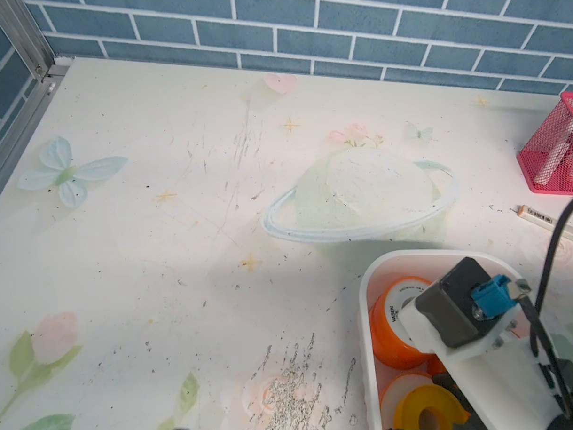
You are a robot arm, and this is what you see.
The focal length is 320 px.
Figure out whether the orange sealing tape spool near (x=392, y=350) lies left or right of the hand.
Right.
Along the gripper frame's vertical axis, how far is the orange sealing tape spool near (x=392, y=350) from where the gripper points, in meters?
Down by 0.119 metres.
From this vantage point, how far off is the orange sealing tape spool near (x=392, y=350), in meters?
Roughly 0.289 metres.
